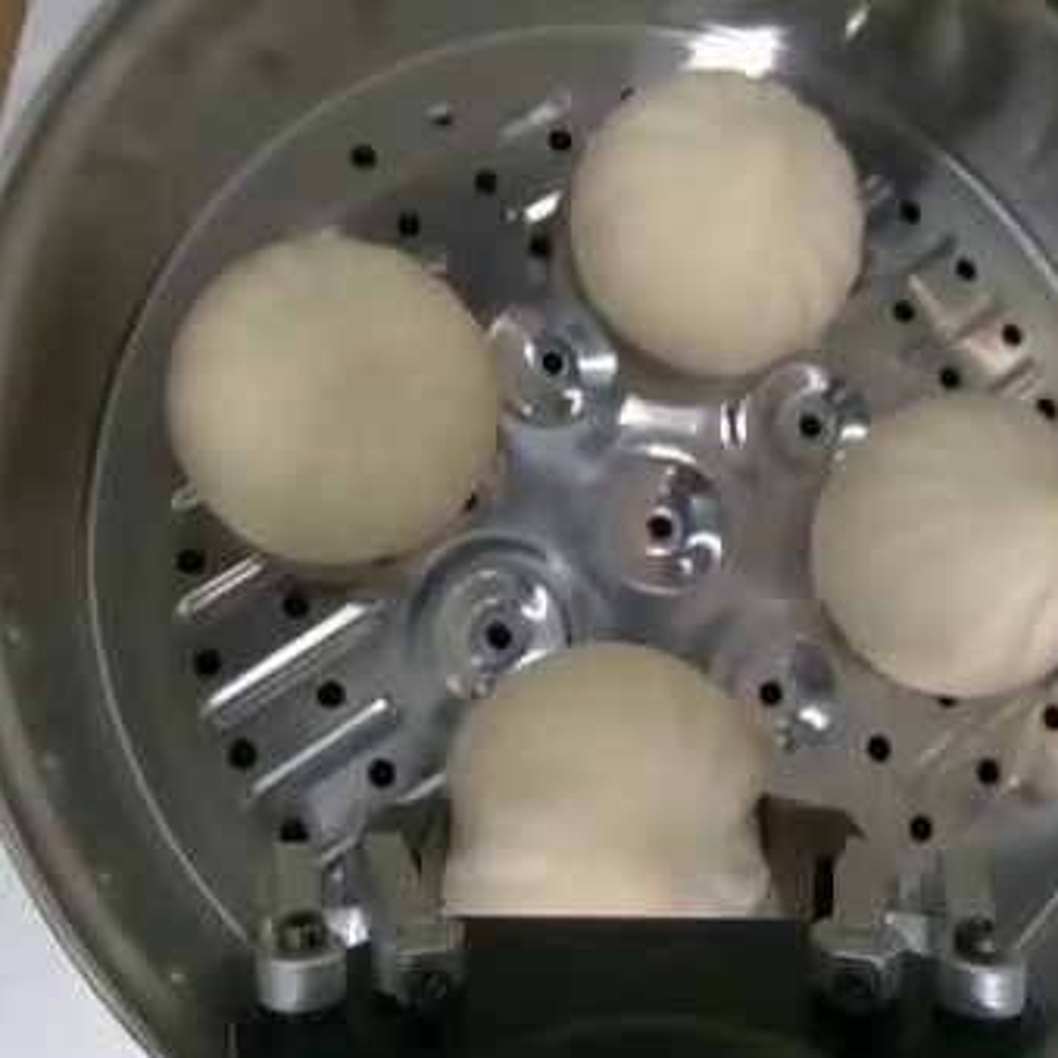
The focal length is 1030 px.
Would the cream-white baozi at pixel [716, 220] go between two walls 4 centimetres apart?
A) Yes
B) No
B
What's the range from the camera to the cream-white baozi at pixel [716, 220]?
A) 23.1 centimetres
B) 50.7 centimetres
A
